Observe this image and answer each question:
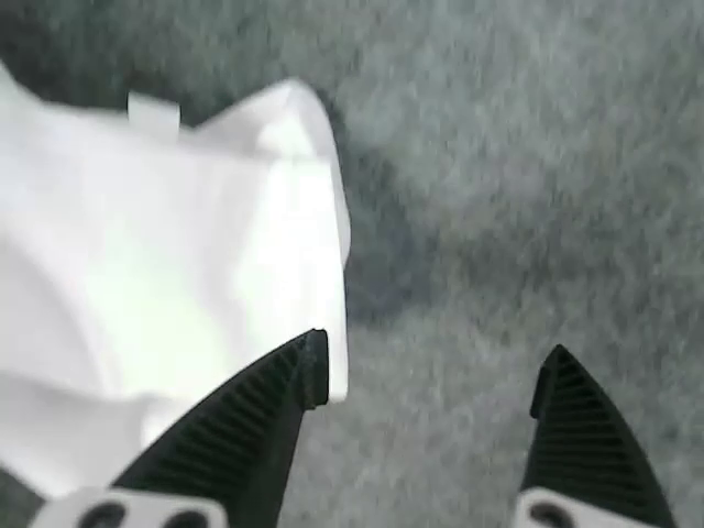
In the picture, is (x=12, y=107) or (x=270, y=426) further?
(x=12, y=107)

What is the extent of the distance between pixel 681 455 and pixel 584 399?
169 mm

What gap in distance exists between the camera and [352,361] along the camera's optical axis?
203 millimetres

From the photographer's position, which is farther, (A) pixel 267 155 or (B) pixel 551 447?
(A) pixel 267 155

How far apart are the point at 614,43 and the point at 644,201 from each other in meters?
0.06

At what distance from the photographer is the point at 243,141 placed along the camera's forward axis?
16.8cm

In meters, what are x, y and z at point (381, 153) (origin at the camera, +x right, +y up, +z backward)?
(0.007, 0.040, -0.178)

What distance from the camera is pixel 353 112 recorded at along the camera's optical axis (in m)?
0.17

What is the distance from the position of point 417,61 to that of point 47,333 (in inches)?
6.59

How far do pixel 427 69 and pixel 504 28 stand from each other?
2.9cm

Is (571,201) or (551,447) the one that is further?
(571,201)

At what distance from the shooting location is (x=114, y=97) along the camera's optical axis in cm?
16.9

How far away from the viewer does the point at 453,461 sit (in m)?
0.22

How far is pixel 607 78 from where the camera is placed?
0.17 m

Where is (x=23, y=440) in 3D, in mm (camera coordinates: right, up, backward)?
(-133, -69, -194)

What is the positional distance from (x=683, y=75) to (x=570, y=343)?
0.351 ft

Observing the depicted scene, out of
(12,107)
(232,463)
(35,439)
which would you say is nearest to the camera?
(232,463)

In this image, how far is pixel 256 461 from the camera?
3.45 inches

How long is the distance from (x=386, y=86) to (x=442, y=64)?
2.0 cm

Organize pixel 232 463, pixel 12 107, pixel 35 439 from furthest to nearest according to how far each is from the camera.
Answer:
pixel 35 439, pixel 12 107, pixel 232 463

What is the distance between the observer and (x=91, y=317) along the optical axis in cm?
18.5

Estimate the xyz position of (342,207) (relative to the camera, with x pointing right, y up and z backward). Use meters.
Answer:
(-0.007, 0.020, -0.177)

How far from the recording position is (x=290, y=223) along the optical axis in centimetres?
17.2
